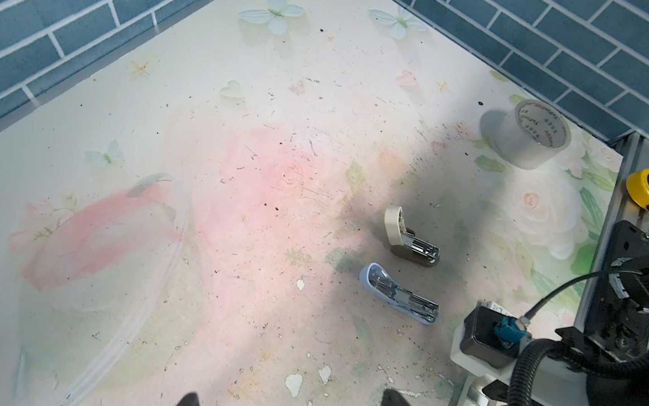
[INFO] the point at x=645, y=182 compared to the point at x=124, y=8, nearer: The point at x=124, y=8.
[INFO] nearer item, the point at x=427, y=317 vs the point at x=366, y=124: The point at x=427, y=317.
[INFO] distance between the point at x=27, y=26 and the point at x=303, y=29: 390 mm.
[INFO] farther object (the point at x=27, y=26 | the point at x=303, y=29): The point at x=303, y=29.
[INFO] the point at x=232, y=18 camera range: 526 mm.
